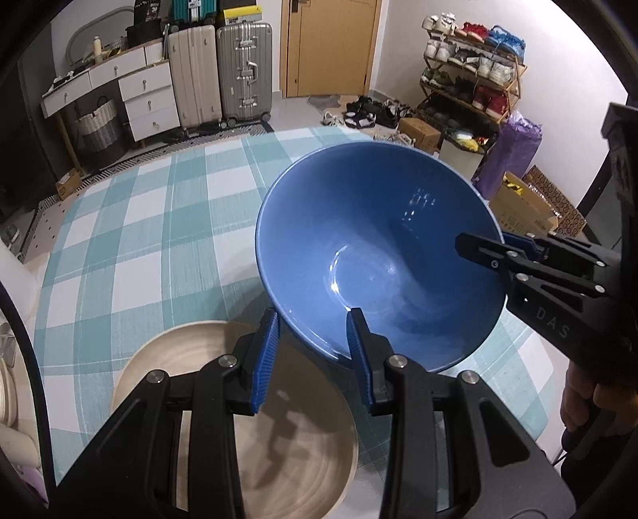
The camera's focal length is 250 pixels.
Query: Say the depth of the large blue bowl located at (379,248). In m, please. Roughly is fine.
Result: About 0.2 meters.
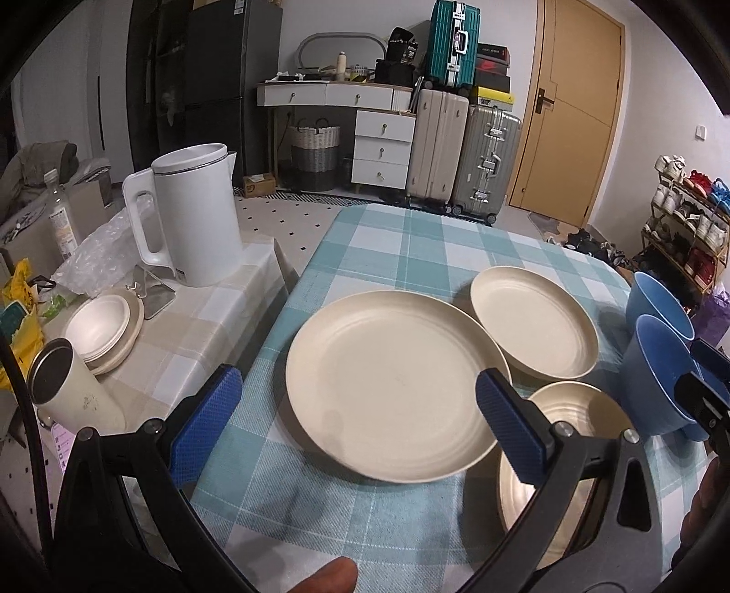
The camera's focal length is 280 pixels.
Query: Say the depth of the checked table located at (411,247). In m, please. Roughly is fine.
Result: About 0.5 meters.
